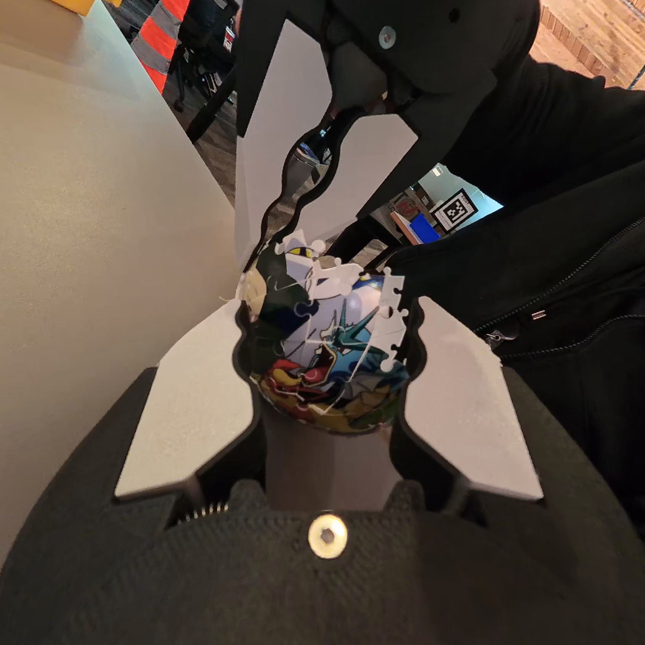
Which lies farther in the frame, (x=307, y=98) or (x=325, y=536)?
(x=307, y=98)

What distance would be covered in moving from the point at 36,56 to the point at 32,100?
0.197ft

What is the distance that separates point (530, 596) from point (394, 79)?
149 mm

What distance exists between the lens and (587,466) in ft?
0.202

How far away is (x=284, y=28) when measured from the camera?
0.346 feet

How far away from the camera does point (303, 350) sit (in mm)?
132

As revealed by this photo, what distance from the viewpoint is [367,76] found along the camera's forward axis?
0.408 ft

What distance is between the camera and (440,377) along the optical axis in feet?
0.274

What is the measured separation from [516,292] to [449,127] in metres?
0.249

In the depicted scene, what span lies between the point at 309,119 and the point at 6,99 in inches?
7.83

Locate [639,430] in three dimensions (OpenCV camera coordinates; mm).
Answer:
(276, 94, 261)

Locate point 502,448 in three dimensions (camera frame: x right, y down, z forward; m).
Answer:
(0.039, 0.027, 0.065)

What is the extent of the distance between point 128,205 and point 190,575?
0.745 ft

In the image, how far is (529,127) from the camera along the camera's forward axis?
0.982 feet

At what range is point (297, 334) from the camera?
0.428 ft

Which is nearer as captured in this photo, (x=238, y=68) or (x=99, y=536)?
(x=99, y=536)

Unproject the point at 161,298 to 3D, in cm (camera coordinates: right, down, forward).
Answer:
(-9.4, -1.4, 18.4)

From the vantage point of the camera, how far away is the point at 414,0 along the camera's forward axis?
0.100 metres

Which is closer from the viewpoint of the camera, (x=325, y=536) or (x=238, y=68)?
(x=325, y=536)

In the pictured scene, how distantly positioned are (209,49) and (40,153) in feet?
8.522

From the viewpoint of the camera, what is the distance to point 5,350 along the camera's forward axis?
118mm
